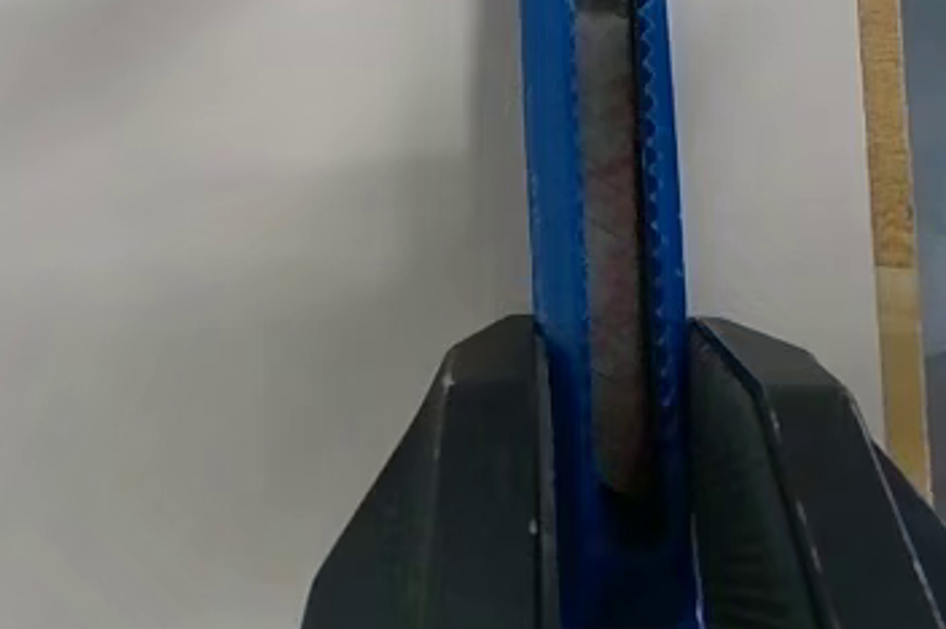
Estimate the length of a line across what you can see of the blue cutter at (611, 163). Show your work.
Physical span ≈ 1.5 cm
Edges: (528, 167), (676, 160)
Apparent span = √((676 − 528)² + (167 − 160)²) = 148 px
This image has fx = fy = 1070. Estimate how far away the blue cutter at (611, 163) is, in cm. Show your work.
Distance = focal length × physical span ÷ apparent span = 1070 × 1.5 ÷ 148 = 10.8 cm
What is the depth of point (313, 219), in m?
0.113
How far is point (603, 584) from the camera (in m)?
0.090
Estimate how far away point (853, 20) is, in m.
0.131
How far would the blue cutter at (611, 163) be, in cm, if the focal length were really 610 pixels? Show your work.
Distance = focal length × physical span ÷ apparent span = 610 × 1.5 ÷ 148 = 6.2 cm
